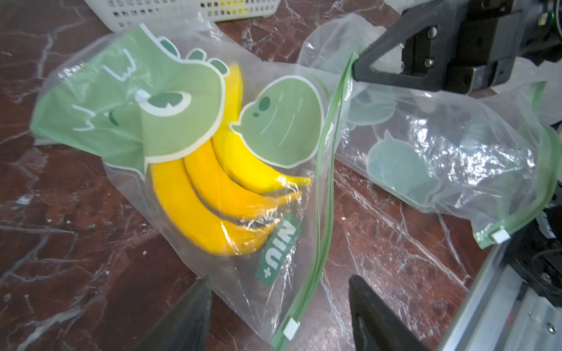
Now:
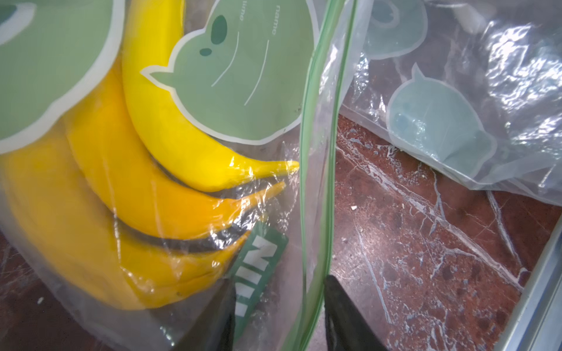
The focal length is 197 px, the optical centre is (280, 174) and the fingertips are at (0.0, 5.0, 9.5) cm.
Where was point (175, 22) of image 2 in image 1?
[240, 98]
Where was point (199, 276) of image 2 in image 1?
[255, 239]
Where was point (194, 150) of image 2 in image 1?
[252, 167]
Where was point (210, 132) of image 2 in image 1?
[260, 158]
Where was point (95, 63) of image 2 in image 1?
[215, 121]
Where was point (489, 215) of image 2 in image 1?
[441, 234]
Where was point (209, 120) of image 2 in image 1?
[260, 152]
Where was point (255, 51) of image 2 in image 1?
[287, 120]
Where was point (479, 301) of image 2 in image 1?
[434, 294]
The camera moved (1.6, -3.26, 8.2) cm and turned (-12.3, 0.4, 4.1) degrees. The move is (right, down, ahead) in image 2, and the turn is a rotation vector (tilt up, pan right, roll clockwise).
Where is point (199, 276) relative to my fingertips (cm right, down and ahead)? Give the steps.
In image 1: (255, 239)
Lens distortion: small
Corrected for the turn = (255, 239) rotated by (12.3, -0.4, -4.1) degrees = (258, 196)
Shift in y = 196 - 276 = -80 px
Pixels from centre = 196 - 174 = 22 px
Depth = (focal length * move down - pixels from centre * move ahead) / shift = (197 * (-3.26) - 22 * 8.2) / (-80) = (-642.22 - 180.4) / (-80) = -822.62 / (-80) = 10.3 cm
Right of the camera ≈ -4.2 cm
Down from the camera ≈ 5.0 cm
Offset = (right, down, depth) - fingertips = (-4.2, 5.0, 10.3) - (0.0, 5.0, 9.5) = (-4.2, 0.0, 0.8) cm
Between the fingers? maybe
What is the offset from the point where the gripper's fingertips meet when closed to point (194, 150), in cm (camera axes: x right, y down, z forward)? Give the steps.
In image 1: (252, 167)
Lens distortion: small
Corrected for the turn = (252, 167) rotated by (12.3, -0.4, -4.1) degrees = (248, 126)
Shift in x = 248 - 194 = 54 px
Pixels from centre = 248 - 280 = -32 px
Depth = (focal length * move right - pixels from centre * move ahead) / shift = (197 * 1.6 - (-32) * 8.2) / 54 = (315.2 - (-262.4)) / 54 = 577.6 / 54 = 10.7 cm
Right of the camera = (x - centre x) * depth / focal length = (194 - 280) * 10.7 / 197 = -4.7 cm
Down from the camera = (y - centre y) * depth / focal length = (150 - 174) * 10.7 / 197 = -1.3 cm
Offset = (right, down, depth) - fingertips = (-4.7, -1.3, 10.7) - (0.0, 5.0, 9.5) = (-4.7, -6.3, 1.2) cm
Between the fingers? no
